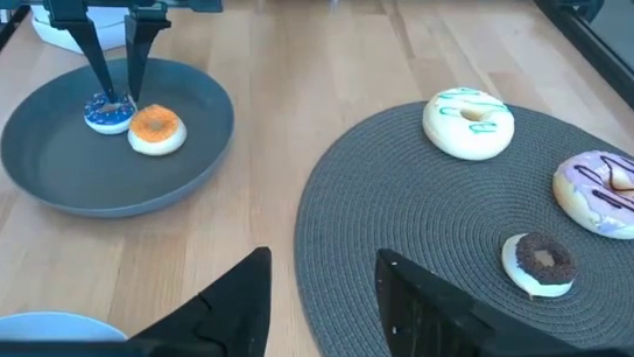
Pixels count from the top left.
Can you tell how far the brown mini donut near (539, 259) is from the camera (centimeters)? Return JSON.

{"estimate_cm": 27.4}

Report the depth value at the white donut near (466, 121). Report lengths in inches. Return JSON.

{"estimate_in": 13.6}

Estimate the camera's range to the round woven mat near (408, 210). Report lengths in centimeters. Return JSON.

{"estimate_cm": 31.8}

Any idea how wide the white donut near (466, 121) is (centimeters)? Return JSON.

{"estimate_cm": 8.2}

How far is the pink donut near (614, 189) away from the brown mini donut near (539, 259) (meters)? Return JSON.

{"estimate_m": 0.106}

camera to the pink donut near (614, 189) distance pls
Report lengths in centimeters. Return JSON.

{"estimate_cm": 30.7}

